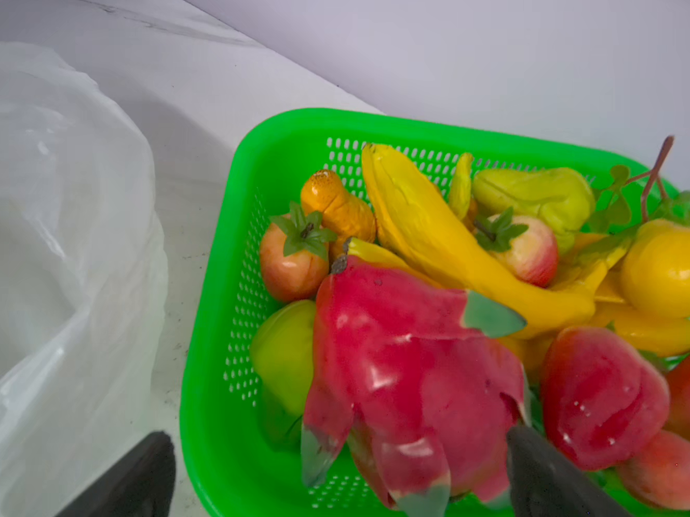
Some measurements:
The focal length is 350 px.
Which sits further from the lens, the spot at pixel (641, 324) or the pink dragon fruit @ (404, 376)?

spot at pixel (641, 324)

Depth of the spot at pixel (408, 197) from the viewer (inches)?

8.6

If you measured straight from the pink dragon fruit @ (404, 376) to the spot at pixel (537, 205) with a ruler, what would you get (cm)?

20.2

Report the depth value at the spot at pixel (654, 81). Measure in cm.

30.6

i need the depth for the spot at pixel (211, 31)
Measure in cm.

46.0

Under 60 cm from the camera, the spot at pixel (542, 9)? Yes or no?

yes

